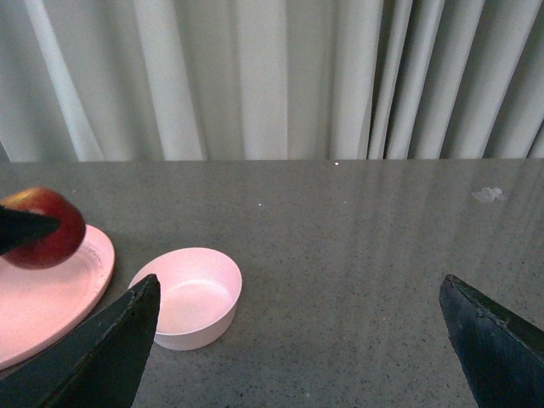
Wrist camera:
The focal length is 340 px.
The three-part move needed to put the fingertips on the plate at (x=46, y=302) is 10.9 inches to the left, 8.9 inches down and 8.3 inches forward.
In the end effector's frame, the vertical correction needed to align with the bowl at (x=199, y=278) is 8.5 inches down.
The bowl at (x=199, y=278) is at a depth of 16.5 inches.
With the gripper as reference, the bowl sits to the left.
